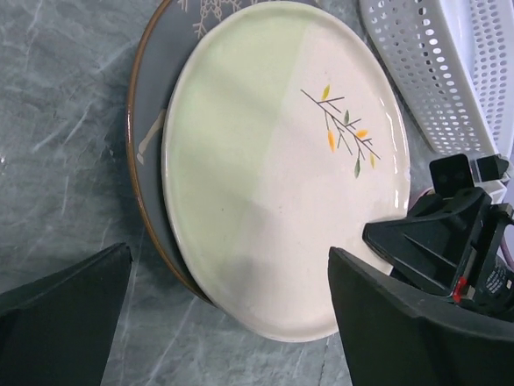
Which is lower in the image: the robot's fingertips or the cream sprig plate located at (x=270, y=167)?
The robot's fingertips
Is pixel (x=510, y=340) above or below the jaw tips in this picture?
Below
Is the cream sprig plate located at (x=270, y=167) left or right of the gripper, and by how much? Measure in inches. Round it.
1 in to the right
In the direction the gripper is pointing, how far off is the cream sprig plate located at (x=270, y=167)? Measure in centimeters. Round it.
7 cm
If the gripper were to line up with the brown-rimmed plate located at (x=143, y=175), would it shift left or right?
Left
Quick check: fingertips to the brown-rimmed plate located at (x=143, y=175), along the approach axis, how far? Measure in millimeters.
25 mm
